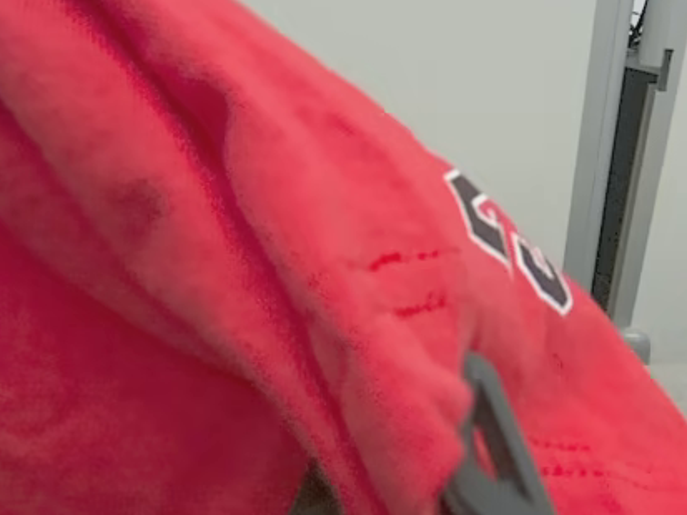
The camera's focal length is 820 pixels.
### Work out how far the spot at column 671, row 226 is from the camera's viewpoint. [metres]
0.718

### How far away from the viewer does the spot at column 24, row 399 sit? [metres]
0.107

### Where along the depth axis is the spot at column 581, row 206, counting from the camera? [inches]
28.2

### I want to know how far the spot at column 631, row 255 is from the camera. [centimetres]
73.2

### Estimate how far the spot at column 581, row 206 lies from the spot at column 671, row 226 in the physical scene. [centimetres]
8.7

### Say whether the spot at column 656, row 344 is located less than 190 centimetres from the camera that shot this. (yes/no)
Yes.

